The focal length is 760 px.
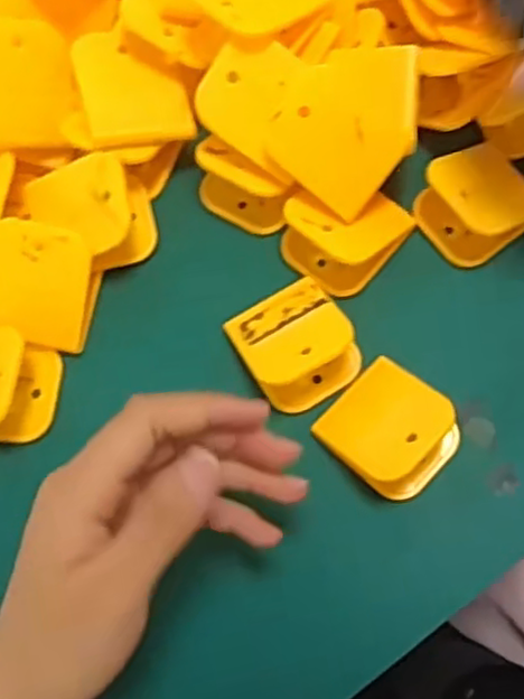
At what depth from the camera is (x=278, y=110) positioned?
0.34m

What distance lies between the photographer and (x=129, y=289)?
0.39 meters

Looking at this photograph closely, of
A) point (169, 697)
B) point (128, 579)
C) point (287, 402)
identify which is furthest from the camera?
point (287, 402)

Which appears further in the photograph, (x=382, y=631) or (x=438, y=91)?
(x=438, y=91)

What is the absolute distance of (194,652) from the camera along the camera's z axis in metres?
0.33

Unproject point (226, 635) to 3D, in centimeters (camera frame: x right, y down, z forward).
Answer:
(-1.5, 12.6, 32.9)

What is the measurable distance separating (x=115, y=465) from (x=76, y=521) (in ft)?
0.07

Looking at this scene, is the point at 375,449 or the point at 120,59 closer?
the point at 375,449

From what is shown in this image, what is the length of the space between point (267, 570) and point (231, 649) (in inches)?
1.45

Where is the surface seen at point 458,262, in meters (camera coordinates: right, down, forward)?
(0.096, -0.042, 0.365)

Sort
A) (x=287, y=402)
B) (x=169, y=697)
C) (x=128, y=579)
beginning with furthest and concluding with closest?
(x=287, y=402) → (x=169, y=697) → (x=128, y=579)

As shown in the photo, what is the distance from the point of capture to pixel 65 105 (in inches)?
15.46

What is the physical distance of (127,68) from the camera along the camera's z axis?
38.6cm

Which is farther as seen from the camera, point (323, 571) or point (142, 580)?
point (323, 571)

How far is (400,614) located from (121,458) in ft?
0.48

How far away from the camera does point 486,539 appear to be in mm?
324

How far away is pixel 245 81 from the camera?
0.35 metres

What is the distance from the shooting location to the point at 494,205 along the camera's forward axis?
0.35m

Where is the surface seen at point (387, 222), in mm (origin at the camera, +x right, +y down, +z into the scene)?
(61, -60, 367)

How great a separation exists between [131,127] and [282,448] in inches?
7.19

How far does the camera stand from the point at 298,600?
0.33 metres

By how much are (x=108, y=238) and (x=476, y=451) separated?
0.639 feet

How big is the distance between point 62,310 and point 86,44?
0.13 m
